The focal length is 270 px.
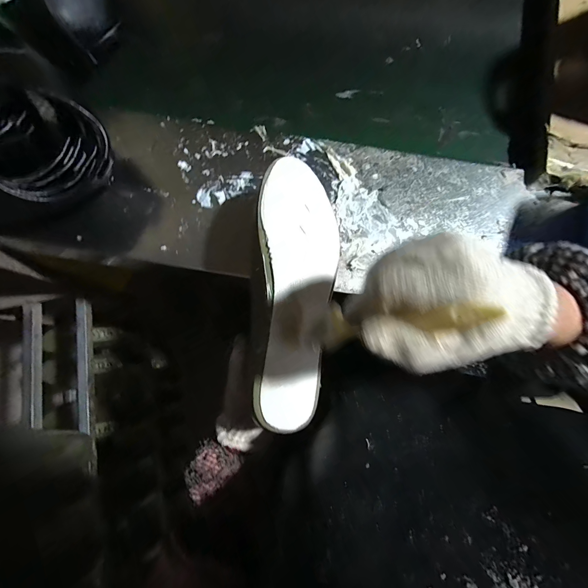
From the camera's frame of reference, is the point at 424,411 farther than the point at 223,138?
No

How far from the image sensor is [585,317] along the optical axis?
17.4 centimetres

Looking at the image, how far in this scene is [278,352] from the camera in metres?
0.26

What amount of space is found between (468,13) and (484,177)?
0.34 meters

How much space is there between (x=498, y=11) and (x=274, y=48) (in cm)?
39.3

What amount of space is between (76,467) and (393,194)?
0.67 metres

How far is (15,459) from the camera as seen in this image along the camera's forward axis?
45.5cm

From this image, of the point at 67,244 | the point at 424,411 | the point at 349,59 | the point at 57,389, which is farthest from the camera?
the point at 57,389

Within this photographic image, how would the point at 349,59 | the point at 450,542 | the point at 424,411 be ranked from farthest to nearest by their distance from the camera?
1. the point at 349,59
2. the point at 424,411
3. the point at 450,542

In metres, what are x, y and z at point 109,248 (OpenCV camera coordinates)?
(-0.254, -0.062, 0.380)

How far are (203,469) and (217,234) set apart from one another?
268 millimetres

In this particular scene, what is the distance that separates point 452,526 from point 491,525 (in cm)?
2.2

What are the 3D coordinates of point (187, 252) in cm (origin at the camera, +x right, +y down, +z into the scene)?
(-13.6, -5.3, 35.1)

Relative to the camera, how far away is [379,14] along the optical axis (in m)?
0.46

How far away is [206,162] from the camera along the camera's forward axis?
0.38 meters

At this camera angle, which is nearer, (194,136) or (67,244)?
(67,244)

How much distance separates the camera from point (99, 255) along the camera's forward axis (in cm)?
37.8

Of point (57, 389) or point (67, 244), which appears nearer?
point (67, 244)

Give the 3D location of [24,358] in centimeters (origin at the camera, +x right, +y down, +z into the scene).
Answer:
(-50.1, 12.0, 51.2)

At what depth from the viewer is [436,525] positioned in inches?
6.61

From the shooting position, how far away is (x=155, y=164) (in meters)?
0.39

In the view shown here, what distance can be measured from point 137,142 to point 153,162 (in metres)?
0.04

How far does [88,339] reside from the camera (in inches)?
20.80
